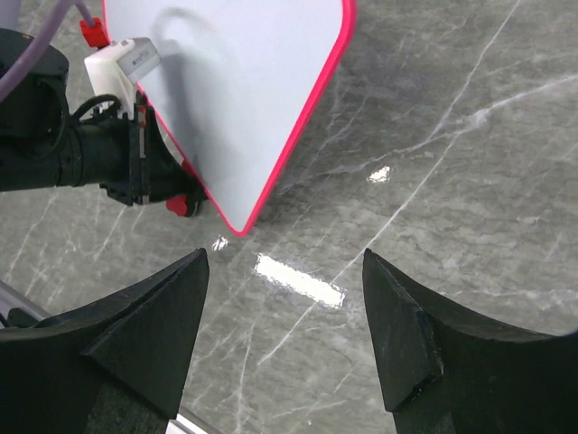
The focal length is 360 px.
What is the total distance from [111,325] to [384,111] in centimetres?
34.2

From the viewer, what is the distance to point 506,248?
32.1 cm

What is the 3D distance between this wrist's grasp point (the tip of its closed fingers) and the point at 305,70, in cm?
13.6

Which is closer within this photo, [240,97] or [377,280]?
[377,280]

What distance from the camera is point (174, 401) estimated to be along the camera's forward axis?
0.363 ft

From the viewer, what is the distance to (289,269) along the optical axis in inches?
15.83

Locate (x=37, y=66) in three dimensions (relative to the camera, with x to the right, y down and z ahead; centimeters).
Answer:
(-18.1, -10.4, 24.5)

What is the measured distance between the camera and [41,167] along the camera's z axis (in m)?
0.282

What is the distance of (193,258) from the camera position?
0.132m

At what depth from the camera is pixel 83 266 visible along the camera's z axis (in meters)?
0.531

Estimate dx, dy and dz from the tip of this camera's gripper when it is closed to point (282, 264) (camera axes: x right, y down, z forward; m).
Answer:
(-0.011, 0.038, 0.256)

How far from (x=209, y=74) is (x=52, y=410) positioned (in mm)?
292

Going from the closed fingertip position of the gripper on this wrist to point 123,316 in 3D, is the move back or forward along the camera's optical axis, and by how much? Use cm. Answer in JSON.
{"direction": "back", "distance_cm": 6.8}

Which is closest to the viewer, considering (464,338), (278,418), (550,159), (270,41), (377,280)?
(464,338)

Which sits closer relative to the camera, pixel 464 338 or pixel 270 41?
pixel 464 338

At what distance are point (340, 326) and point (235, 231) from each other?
0.497 ft

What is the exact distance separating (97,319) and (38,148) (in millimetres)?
260

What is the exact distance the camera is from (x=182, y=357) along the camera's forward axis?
0.118 m

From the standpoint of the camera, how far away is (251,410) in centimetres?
41.9

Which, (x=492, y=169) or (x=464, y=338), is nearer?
(x=464, y=338)

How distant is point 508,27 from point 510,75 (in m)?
0.044

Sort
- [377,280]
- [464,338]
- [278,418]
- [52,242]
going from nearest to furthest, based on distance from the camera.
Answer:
[464,338]
[377,280]
[278,418]
[52,242]

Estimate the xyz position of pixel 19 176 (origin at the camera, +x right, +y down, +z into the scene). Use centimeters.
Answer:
(-21.6, -3.0, 27.3)

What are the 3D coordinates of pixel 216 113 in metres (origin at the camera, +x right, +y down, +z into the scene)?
(-0.072, -0.092, 0.321)

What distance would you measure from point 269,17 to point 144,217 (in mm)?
343

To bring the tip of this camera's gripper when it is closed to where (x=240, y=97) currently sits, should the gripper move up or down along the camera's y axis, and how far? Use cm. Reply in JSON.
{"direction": "up", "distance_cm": 11.4}

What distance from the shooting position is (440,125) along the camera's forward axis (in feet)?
1.126
